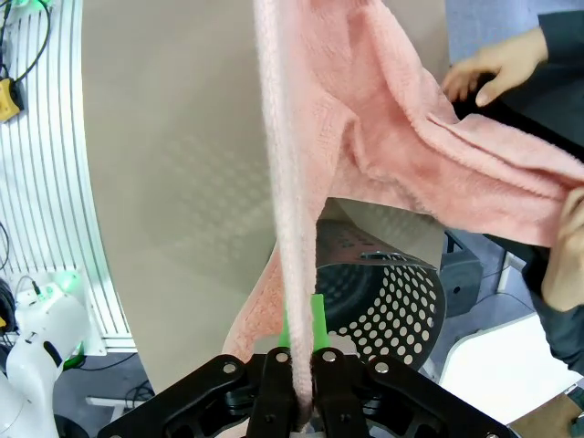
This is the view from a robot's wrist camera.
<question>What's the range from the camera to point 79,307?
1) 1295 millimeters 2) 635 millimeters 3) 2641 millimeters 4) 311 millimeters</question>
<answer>2</answer>
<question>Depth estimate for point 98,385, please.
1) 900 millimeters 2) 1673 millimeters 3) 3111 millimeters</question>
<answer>2</answer>
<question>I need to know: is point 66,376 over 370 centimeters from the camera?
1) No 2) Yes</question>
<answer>1</answer>
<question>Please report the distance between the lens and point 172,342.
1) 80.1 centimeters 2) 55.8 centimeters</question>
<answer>2</answer>
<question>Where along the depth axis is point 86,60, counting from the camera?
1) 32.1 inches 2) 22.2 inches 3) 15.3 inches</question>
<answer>3</answer>
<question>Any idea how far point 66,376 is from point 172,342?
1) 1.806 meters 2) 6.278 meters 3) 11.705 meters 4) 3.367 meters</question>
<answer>1</answer>
